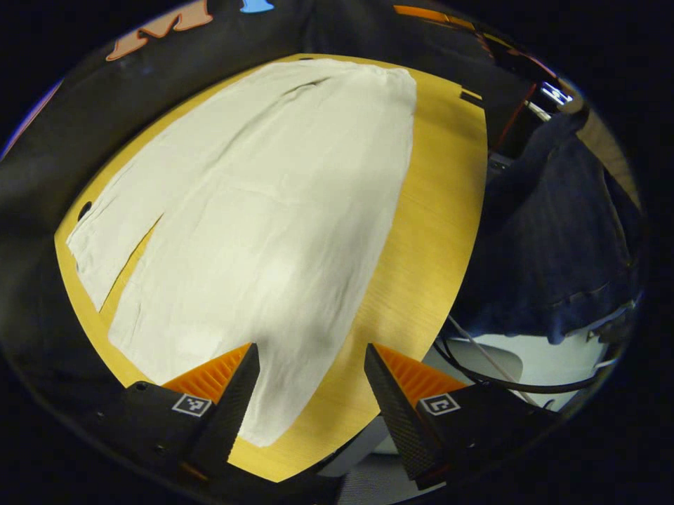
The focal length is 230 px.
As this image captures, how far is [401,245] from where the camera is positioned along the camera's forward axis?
7.83 inches

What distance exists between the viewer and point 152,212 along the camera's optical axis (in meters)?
0.216

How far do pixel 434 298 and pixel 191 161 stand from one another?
360mm

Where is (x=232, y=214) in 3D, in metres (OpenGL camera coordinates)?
(-0.109, 0.046, -0.214)

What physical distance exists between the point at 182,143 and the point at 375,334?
41.8 centimetres

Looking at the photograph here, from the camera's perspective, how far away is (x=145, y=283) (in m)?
0.182

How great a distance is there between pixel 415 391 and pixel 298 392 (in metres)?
0.118

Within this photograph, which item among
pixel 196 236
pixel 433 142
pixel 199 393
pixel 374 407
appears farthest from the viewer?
pixel 433 142

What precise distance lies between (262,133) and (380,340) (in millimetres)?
325

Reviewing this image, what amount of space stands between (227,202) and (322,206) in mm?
106

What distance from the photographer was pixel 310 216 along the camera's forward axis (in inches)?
8.34

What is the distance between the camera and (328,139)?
0.255 meters

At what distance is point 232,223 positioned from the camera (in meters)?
0.210

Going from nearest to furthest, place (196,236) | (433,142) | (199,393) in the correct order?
(199,393)
(196,236)
(433,142)

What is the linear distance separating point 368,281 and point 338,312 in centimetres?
3.9

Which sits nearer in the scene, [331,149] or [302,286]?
[302,286]

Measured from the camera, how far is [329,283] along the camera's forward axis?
18.8cm

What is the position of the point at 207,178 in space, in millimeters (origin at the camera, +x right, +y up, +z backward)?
(-161, 109, -235)

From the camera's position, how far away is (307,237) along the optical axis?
0.667 ft

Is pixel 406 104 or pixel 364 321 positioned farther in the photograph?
pixel 406 104

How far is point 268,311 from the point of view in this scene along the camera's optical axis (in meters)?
0.179

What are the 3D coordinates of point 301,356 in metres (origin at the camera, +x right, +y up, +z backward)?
(-0.027, -0.098, -0.166)

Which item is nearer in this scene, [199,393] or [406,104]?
[199,393]
